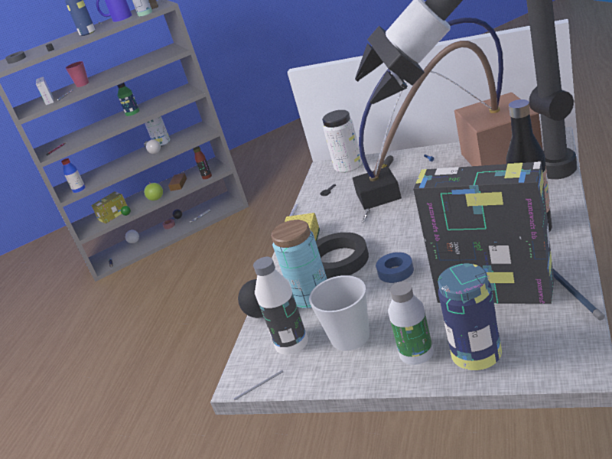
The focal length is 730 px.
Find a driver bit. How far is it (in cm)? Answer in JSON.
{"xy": [258, 385], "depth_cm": 108.1}
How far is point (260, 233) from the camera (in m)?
2.90
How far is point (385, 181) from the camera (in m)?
1.42
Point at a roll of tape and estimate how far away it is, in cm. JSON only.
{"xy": [395, 272], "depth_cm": 119.9}
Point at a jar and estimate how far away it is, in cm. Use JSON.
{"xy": [470, 317], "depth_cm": 93.9}
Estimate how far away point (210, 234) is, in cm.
300.3
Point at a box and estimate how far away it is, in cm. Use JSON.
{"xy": [489, 227], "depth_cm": 102.6}
